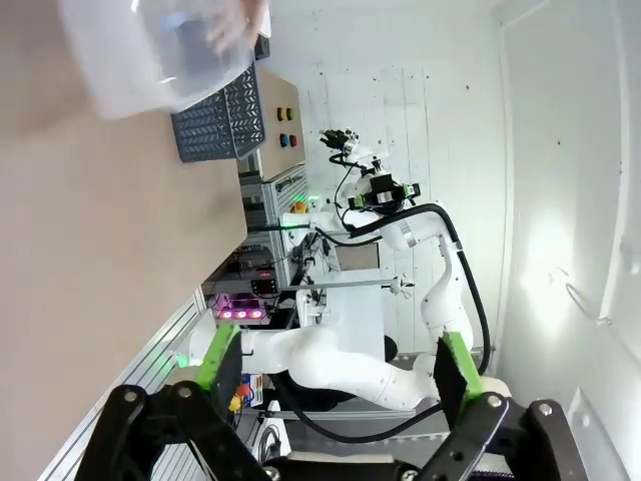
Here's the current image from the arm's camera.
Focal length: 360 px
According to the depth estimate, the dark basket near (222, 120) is 0.64 m from the camera.
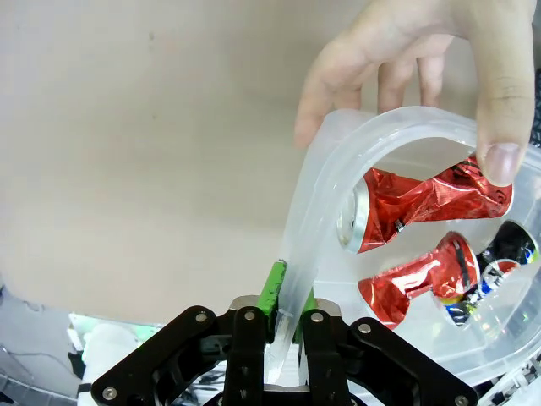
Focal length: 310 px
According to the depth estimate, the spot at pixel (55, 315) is 1.56 m from the camera.
